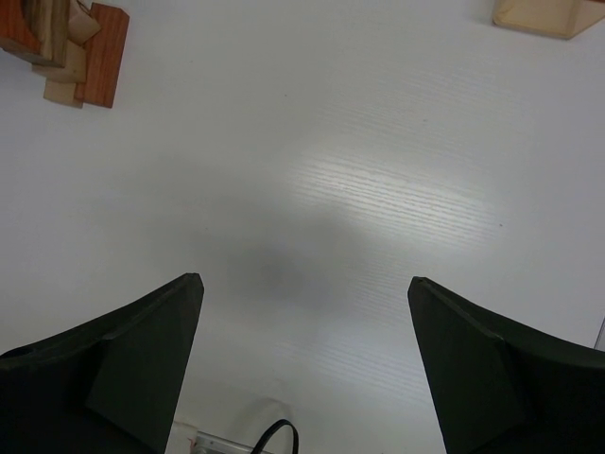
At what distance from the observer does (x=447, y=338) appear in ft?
0.354

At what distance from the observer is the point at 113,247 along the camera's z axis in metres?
0.368

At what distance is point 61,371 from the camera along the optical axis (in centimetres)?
6.5

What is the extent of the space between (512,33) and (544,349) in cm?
35.1

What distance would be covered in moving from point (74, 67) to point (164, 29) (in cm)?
8.8

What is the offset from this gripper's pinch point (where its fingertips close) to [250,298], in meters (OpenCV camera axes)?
(-0.055, 0.044, 0.214)

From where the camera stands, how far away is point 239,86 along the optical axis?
34.9 cm

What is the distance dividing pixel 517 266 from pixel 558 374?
0.323 meters

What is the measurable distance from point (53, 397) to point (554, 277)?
39.1 centimetres

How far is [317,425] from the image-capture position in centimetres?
36.8

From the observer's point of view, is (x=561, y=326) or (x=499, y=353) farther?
(x=561, y=326)

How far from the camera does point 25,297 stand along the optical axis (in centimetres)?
37.8

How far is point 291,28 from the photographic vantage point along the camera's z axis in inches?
13.47

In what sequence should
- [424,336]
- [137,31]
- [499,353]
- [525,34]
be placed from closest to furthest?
[499,353] < [424,336] < [525,34] < [137,31]

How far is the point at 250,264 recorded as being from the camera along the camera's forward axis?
0.361m

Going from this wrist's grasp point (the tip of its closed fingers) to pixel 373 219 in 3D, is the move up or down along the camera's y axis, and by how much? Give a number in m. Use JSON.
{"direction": "up", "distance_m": 0.032}

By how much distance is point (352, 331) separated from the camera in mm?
359

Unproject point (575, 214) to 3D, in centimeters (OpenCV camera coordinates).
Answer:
(24.4, -1.6, 33.8)

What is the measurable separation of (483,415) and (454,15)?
35.4cm

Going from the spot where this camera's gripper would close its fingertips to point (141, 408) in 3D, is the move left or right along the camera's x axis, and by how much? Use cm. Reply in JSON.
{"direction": "left", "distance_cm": 4.1}

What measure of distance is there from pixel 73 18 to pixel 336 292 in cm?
33.3

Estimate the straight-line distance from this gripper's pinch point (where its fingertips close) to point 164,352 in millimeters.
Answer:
57

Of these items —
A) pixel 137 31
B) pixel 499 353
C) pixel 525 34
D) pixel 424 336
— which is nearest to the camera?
pixel 499 353

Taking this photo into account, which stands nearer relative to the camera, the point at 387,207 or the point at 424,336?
the point at 424,336

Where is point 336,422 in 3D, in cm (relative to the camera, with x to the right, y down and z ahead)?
(2.6, 18.9, 36.7)

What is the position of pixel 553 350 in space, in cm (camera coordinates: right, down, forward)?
(5.0, 2.4, 7.5)

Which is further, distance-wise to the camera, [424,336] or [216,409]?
[216,409]
